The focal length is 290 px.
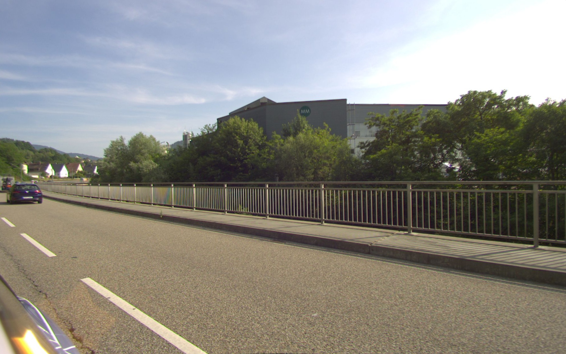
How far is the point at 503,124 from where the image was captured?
100 ft

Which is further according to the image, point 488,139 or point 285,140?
point 285,140

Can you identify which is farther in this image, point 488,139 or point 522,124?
point 522,124

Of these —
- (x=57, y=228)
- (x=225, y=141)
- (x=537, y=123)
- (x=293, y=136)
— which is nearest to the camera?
(x=57, y=228)

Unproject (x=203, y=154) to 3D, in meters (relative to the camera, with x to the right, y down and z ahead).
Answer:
(-15.04, -4.18, 59.04)

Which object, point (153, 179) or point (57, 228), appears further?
point (153, 179)

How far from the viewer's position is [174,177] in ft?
173

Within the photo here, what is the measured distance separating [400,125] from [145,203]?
2623cm

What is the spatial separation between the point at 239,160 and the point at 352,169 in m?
21.3

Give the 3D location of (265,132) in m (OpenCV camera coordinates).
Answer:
(-2.40, -7.86, 54.83)

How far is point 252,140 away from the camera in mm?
48097

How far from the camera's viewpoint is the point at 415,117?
3079 centimetres

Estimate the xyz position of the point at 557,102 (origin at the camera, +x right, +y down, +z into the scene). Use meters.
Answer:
(21.79, -5.59, 22.96)

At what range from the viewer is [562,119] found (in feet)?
69.8

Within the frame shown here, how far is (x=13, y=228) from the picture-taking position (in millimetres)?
9787

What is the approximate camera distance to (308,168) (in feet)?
119

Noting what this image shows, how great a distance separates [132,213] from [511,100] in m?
34.5

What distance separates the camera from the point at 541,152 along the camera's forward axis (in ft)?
69.9

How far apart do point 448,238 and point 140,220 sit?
2434cm

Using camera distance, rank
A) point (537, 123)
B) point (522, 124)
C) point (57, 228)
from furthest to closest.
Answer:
1. point (522, 124)
2. point (537, 123)
3. point (57, 228)

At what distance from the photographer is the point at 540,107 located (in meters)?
25.3

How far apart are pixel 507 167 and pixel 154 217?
30.8m

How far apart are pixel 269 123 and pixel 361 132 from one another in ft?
58.8
